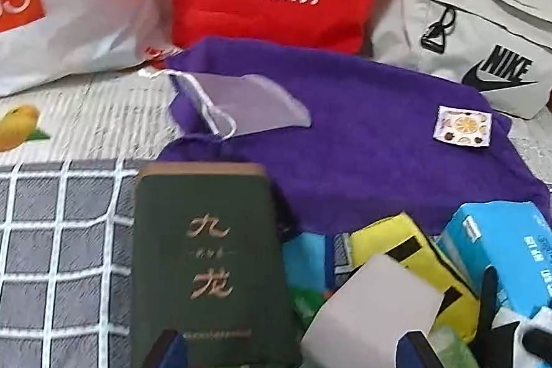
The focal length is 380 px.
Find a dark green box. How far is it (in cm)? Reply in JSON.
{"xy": [209, 268], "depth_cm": 18.0}
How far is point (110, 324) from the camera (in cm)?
20.1
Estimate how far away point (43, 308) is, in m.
0.20
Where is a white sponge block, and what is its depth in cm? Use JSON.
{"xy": [370, 324], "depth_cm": 16.7}
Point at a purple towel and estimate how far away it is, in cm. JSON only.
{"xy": [361, 137], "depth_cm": 35.2}
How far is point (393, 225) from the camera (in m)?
0.27
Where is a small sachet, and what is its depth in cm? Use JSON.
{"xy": [464, 126], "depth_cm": 38.1}
